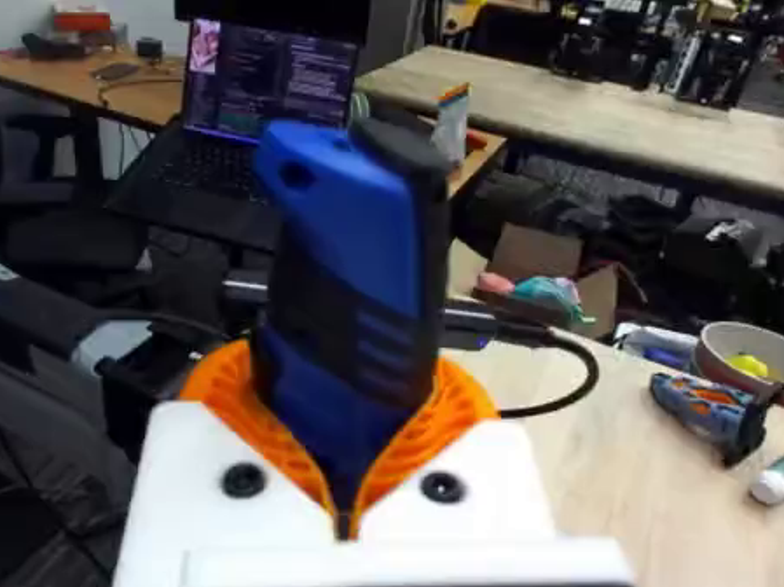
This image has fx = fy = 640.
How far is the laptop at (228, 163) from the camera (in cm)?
108.7
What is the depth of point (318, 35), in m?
1.04
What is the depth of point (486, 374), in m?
0.74
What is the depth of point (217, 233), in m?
0.99
